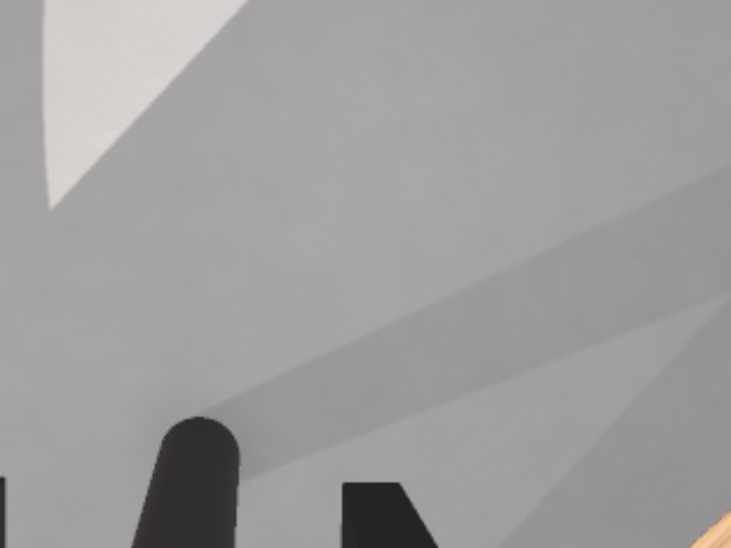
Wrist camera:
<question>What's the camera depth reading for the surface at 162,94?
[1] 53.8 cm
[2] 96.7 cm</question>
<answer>[2] 96.7 cm</answer>
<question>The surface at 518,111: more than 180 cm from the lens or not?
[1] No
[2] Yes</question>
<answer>[1] No</answer>
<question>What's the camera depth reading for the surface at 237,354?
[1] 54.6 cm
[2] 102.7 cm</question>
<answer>[2] 102.7 cm</answer>
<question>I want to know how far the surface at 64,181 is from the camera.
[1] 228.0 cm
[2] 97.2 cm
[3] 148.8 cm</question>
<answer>[2] 97.2 cm</answer>
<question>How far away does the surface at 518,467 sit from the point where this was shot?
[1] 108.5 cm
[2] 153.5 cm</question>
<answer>[1] 108.5 cm</answer>
